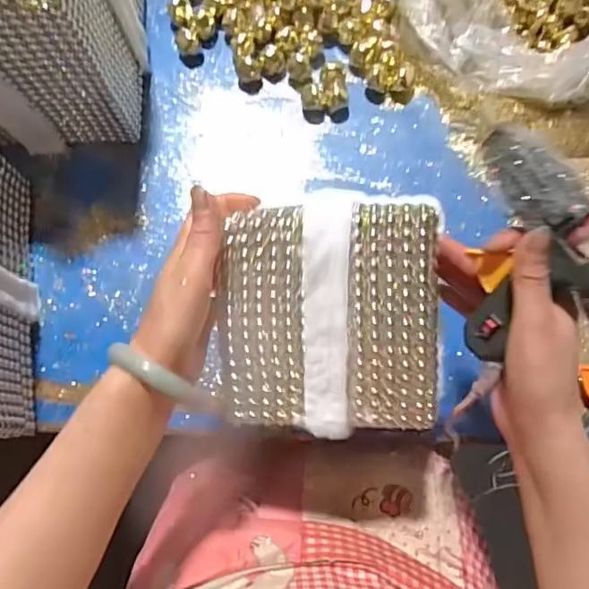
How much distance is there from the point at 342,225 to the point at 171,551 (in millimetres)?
327

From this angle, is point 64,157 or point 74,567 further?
point 64,157

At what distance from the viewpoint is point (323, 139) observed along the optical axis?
61.1cm

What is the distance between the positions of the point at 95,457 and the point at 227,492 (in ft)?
0.72

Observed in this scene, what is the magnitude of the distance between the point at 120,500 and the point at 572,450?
27.9 centimetres

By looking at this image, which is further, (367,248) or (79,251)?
(79,251)

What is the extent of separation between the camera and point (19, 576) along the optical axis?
1.010 feet

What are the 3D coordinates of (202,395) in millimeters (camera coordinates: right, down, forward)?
(-55, 63, 336)

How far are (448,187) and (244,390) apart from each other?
33.2 cm

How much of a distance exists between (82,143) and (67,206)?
71mm

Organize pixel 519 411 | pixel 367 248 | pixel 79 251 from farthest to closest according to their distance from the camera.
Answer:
pixel 79 251 → pixel 367 248 → pixel 519 411

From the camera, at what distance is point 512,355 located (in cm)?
32.2

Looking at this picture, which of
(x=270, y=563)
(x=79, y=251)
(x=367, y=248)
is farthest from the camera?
(x=79, y=251)

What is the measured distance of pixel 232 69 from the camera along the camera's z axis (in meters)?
0.62

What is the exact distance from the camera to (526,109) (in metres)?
0.61

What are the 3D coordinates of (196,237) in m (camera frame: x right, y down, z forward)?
(-0.059, -0.033, 0.347)

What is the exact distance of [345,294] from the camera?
1.190 feet

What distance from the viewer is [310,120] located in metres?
0.61

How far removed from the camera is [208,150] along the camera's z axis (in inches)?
23.98

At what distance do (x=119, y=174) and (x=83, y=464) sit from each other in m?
0.37

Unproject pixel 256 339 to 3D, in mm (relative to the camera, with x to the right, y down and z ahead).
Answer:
(-26, 34, 391)

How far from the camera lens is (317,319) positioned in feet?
1.21

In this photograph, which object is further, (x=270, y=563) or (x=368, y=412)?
(x=270, y=563)
